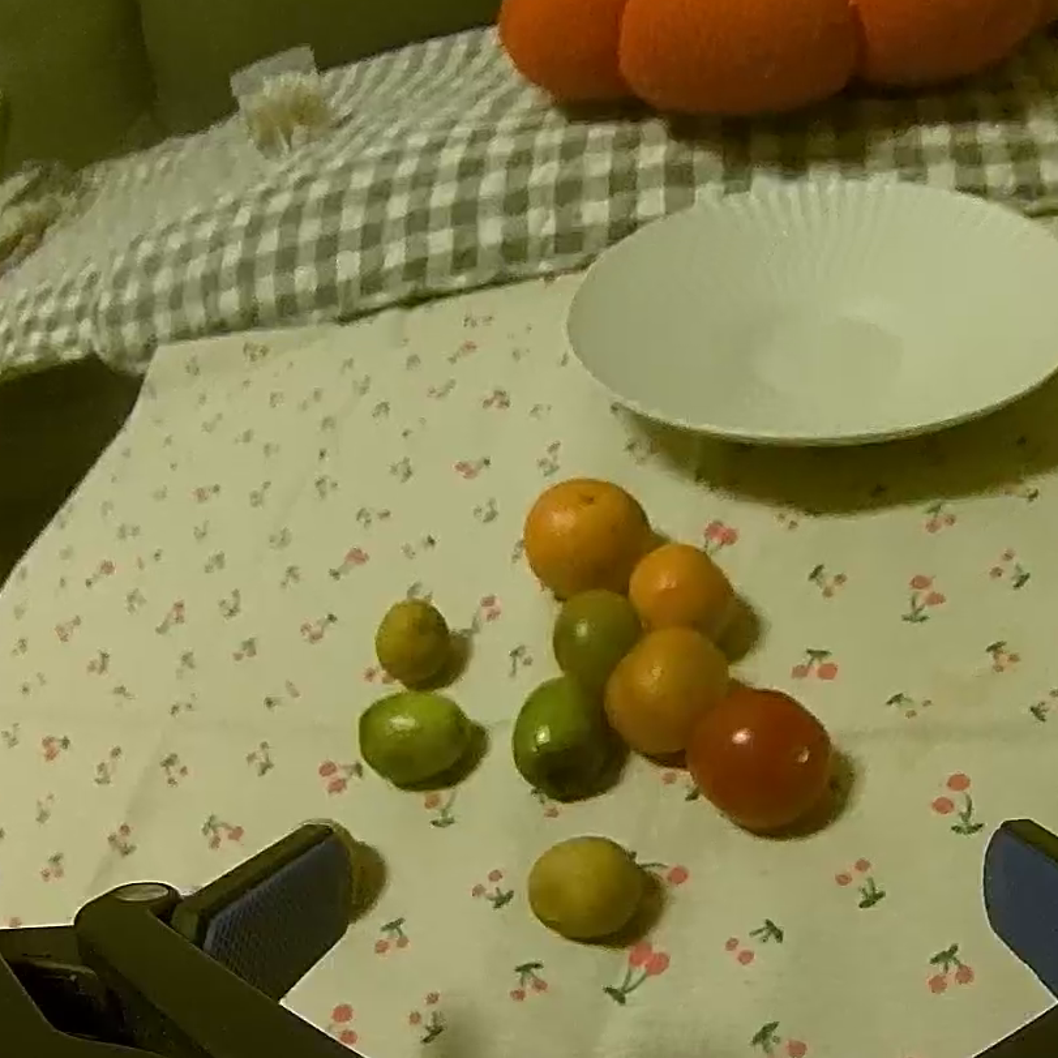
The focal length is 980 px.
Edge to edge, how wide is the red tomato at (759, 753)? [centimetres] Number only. 3.6
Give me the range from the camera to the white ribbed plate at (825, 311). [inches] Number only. 16.3
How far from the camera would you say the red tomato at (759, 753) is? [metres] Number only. 0.237
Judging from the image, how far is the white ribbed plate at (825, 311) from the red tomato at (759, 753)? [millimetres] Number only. 246
